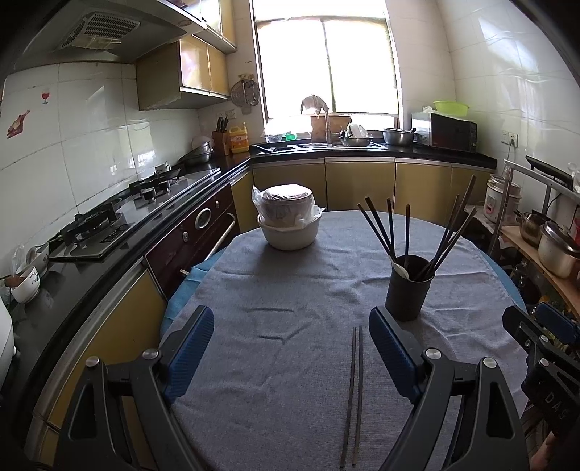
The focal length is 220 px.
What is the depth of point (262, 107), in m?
1.514
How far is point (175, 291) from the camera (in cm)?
52.5
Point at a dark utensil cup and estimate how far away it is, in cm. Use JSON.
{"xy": [405, 295], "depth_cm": 33.5}
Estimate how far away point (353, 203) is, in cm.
128.2
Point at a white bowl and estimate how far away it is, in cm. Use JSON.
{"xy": [281, 237], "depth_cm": 58.3}
